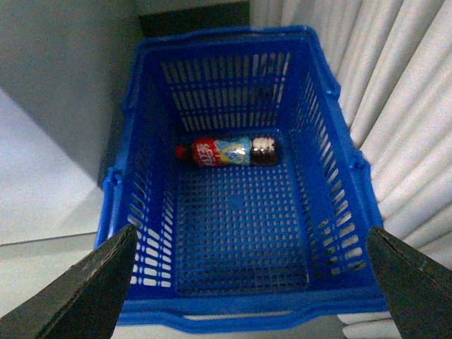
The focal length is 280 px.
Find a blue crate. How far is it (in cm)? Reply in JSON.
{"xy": [264, 243], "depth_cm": 56.3}
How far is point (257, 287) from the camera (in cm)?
52.3
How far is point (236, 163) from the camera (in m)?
0.629
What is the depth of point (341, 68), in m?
0.407
